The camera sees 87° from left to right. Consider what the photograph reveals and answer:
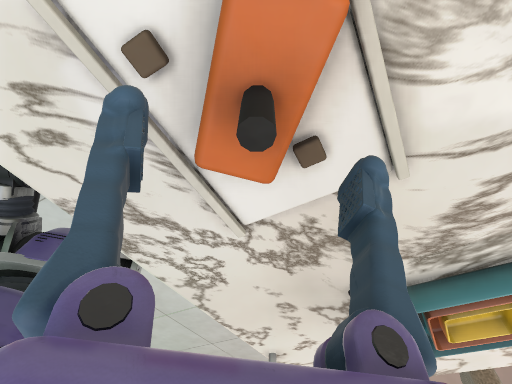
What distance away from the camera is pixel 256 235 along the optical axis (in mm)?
319

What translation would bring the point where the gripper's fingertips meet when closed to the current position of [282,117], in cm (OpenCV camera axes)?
(1.8, -2.6, 3.8)

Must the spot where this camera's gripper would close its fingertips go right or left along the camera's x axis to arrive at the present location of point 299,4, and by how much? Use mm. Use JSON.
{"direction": "right", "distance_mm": 22}

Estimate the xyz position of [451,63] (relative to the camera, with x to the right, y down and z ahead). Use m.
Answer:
(0.142, -0.093, 0.194)

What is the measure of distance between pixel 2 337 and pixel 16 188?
47.0 centimetres

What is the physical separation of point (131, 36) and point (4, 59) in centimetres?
10.5

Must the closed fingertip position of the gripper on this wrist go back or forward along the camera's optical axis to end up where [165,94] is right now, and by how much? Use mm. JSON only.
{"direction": "forward", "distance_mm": 68}

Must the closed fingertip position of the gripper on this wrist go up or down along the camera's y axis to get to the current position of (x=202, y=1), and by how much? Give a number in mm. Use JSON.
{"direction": "up", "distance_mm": 95}

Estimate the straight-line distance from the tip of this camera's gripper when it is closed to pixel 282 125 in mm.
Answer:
51

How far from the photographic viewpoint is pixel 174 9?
168 millimetres

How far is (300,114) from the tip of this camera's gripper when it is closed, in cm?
5.6

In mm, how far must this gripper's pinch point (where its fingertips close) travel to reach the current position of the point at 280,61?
56

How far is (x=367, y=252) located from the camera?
9.5 centimetres

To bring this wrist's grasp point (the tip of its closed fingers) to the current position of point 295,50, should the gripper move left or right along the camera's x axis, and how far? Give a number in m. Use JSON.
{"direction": "right", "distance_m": 0.022}

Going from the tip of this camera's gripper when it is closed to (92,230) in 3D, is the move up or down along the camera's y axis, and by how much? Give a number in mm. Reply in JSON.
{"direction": "down", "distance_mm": 32}

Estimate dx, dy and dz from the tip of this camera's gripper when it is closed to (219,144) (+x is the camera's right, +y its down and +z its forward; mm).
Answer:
(-25, -11, 52)

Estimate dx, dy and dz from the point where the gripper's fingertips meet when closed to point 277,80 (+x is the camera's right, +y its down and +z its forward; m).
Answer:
(0.013, -0.043, 0.024)

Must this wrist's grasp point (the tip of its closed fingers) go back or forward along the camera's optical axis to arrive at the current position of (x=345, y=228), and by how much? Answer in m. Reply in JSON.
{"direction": "back", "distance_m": 0.018}

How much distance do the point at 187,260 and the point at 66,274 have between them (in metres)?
0.31

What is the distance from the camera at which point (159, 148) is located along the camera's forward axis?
0.22 metres
